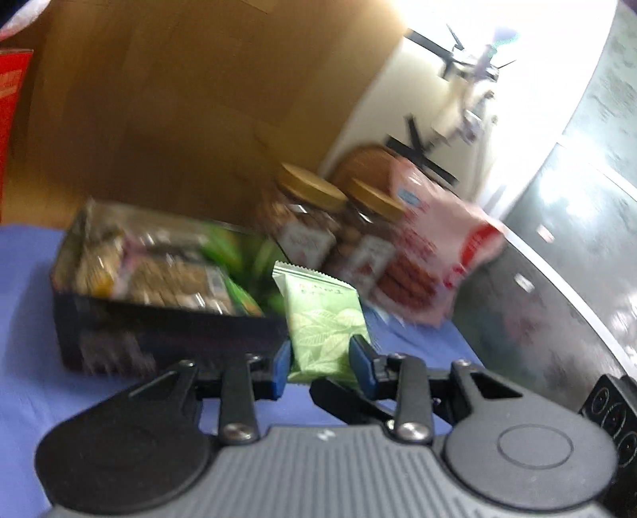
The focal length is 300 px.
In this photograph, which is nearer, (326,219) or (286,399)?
(286,399)

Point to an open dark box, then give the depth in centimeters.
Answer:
[167, 331], 17.4 centimeters

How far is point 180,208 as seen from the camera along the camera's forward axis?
35.0cm

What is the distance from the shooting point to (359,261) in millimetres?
403

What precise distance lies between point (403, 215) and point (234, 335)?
289 millimetres

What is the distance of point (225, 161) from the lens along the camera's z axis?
0.34m

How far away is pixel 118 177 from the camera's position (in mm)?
277

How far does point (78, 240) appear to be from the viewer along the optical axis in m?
0.17

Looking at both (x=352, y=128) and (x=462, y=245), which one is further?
(x=462, y=245)

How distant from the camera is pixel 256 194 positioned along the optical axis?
1.290 ft

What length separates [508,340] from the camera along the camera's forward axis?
0.55m

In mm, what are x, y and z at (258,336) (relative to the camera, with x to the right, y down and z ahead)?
(-51, 48, 220)

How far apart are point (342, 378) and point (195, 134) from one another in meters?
0.31

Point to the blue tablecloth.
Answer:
[24,319]

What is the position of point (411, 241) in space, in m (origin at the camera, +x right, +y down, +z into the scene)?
(0.132, -0.050, 0.448)

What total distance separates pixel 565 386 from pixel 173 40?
2.766ft

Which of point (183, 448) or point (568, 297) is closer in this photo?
point (183, 448)

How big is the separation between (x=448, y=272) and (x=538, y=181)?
351mm

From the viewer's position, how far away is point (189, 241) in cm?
27.9

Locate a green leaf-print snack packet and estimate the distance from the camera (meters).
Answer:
(325, 323), 0.161 meters
